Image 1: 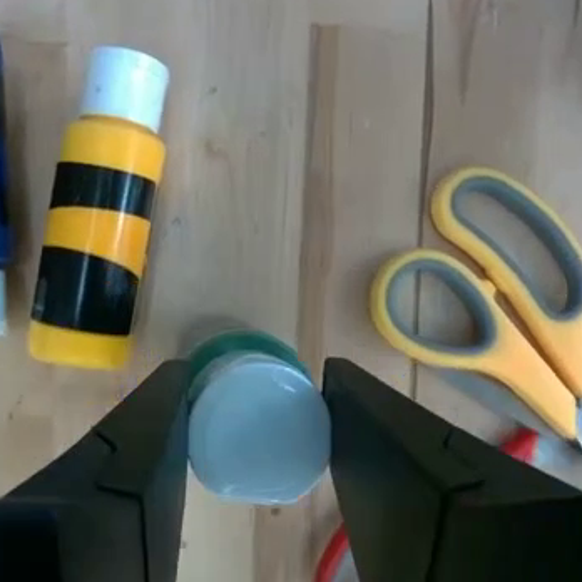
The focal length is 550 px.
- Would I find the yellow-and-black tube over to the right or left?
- left
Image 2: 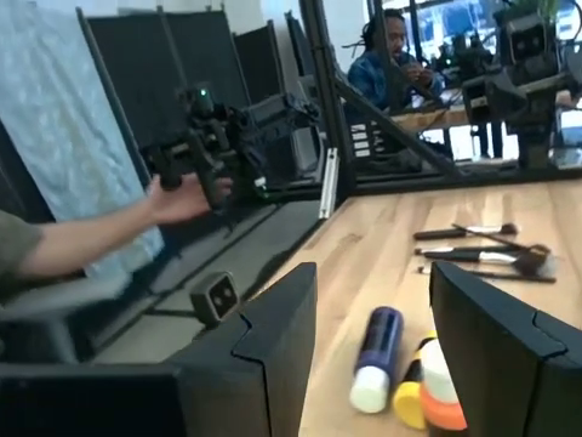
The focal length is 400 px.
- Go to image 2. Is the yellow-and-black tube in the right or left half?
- right
